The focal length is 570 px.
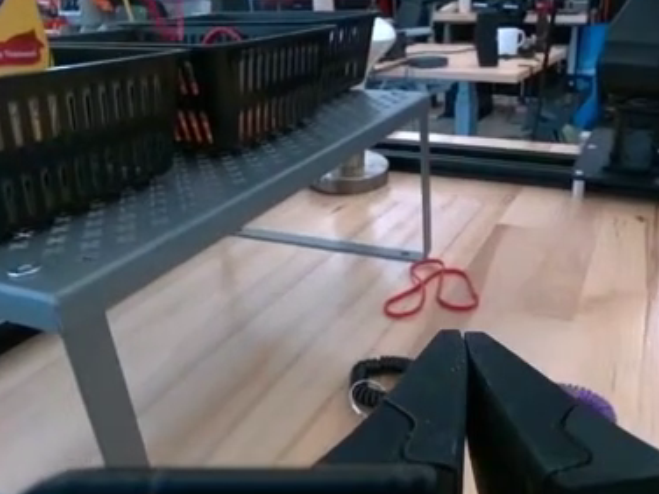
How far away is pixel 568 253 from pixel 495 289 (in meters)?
0.09

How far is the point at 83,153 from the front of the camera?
224mm

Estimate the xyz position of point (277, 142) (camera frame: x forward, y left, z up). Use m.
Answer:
(0.313, 0.026, 0.056)

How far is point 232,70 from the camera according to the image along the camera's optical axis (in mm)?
269

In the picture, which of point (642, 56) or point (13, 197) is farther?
point (642, 56)

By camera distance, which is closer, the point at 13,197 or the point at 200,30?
the point at 13,197

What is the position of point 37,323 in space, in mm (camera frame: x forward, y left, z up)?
(177, 84, -22)

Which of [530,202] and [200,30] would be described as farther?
[530,202]

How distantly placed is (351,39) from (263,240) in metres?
0.21

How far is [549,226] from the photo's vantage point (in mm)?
511

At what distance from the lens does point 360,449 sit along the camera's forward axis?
2.47 inches

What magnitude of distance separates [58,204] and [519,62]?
1883mm

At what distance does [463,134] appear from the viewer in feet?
7.34

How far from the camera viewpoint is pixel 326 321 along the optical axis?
402 millimetres

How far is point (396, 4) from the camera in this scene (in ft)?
12.00

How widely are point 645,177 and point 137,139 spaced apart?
50.5cm

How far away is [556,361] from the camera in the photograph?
0.33m

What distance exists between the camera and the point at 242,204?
0.786 ft

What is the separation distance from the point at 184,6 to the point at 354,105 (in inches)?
98.15

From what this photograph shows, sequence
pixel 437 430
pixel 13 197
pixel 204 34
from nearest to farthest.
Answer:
pixel 437 430
pixel 13 197
pixel 204 34

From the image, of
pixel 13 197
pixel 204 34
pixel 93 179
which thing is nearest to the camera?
pixel 13 197

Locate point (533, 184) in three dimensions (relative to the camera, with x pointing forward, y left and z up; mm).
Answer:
(617, -230, 71)
